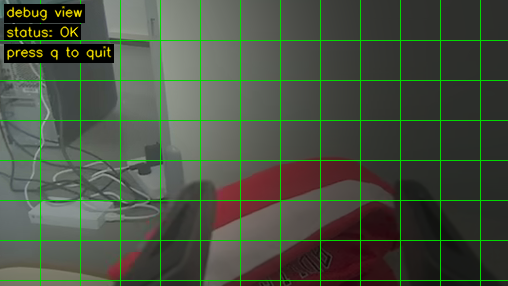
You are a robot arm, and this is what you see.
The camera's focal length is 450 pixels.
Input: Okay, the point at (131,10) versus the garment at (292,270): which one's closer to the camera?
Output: The garment at (292,270)
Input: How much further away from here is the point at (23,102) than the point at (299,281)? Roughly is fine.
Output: ~126 cm
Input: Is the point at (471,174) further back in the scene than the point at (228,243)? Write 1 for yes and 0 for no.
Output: 1
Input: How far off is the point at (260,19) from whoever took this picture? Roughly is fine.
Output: ~81 cm
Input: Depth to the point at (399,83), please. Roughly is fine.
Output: ~74 cm
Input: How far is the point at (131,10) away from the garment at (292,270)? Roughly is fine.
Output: ~293 cm
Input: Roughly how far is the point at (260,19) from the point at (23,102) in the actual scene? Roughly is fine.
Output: ~106 cm
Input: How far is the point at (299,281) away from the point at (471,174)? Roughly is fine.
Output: ~56 cm
